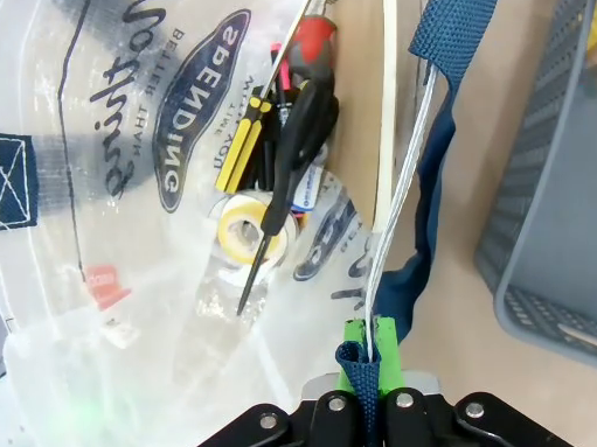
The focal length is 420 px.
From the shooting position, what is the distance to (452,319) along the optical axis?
355 mm

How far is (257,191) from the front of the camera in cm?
32.5

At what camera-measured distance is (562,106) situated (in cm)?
20.6

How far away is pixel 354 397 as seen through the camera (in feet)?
0.34

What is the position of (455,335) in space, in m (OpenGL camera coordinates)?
(0.142, -0.102, -0.356)

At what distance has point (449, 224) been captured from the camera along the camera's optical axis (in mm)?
345

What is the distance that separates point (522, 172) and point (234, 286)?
0.23 m

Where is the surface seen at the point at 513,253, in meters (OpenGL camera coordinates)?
(0.123, -0.017, -0.220)

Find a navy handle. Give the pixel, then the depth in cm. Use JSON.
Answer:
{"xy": [448, 16], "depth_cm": 9.8}

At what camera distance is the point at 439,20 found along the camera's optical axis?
0.323ft

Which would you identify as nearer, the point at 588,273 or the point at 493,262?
the point at 493,262

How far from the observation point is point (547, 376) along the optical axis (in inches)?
13.60

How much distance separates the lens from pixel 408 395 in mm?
98

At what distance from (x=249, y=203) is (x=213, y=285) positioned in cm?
7.2

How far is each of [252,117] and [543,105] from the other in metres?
0.21

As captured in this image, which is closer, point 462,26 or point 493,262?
point 462,26

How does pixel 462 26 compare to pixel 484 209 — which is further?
pixel 484 209

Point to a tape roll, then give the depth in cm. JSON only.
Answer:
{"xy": [247, 230], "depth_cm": 32.9}

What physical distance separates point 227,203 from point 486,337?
10.24 inches
